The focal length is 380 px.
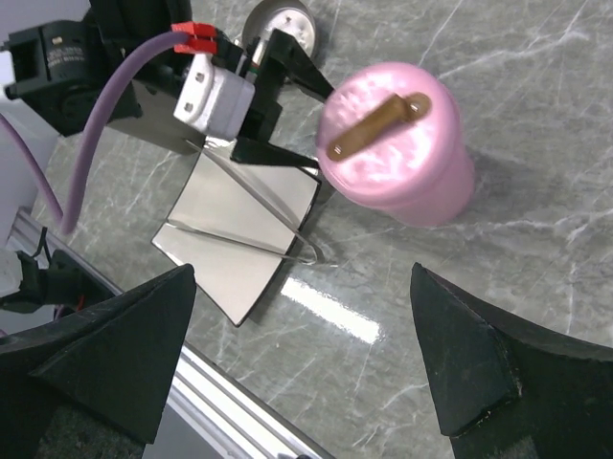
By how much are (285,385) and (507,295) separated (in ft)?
0.91

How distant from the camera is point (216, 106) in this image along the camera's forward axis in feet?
0.74

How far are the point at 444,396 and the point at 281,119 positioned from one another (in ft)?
1.53

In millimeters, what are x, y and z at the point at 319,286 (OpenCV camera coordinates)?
(7, 72, 461)

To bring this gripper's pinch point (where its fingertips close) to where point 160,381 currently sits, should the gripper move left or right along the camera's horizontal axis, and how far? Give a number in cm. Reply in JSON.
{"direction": "left", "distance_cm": 4.3}

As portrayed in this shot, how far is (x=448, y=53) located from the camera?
1.389ft

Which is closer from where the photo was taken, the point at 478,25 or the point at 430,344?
the point at 430,344

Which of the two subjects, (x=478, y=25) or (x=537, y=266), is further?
(x=478, y=25)

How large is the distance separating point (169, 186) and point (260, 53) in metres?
0.39

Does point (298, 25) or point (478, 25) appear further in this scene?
point (298, 25)

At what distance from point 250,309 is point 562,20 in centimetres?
46.5

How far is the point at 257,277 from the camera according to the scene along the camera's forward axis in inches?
19.07

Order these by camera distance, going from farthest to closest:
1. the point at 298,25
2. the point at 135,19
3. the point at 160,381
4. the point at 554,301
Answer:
the point at 298,25, the point at 554,301, the point at 135,19, the point at 160,381

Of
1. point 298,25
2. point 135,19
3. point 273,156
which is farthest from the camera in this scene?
point 298,25

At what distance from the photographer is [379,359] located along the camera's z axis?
1.361 ft

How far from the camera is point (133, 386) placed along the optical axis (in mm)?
101

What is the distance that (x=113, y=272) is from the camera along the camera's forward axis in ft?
2.14

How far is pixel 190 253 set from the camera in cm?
54.7

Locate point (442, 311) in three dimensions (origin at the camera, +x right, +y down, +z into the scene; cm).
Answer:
(3.8, 2.5, 11.0)

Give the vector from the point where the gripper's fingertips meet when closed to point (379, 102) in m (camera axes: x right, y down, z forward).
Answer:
(0.051, -0.105, 0.111)

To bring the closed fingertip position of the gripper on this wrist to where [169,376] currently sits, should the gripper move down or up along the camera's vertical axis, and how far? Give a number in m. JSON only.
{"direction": "down", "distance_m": 0.031}

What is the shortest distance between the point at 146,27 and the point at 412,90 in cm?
19.3

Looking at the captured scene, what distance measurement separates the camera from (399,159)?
0.25m

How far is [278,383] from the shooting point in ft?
1.54

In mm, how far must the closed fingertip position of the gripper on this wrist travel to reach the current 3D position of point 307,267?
325

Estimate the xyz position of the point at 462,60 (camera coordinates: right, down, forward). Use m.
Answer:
(0.165, -0.186, 0.415)

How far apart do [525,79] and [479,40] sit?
69 mm
